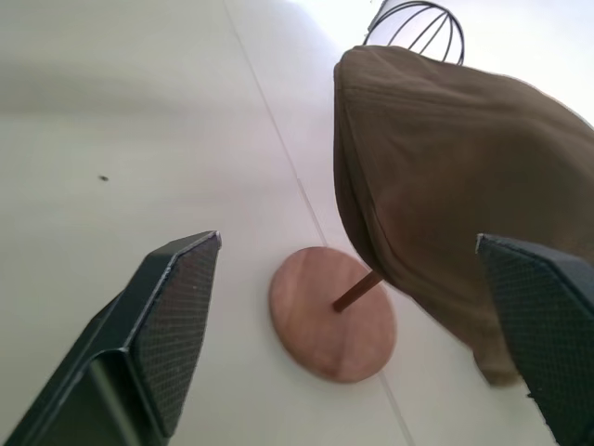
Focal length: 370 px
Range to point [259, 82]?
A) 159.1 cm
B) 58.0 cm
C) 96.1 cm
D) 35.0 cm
B) 58.0 cm
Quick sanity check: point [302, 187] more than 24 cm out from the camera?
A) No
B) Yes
B) Yes
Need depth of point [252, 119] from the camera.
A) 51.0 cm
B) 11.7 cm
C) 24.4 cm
A) 51.0 cm
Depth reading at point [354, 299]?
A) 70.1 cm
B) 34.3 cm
B) 34.3 cm
